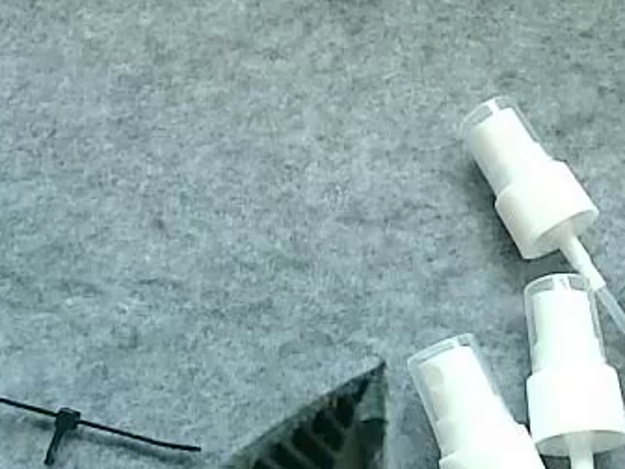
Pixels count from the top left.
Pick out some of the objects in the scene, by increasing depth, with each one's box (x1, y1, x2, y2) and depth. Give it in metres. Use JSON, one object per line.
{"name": "clear plastic cap", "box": [407, 333, 515, 456], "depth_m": 0.193}
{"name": "clear plastic cap", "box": [525, 274, 605, 372], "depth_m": 0.205}
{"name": "black cable tie", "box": [45, 408, 82, 465], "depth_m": 0.206}
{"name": "clear plastic cap", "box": [461, 97, 551, 195], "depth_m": 0.225}

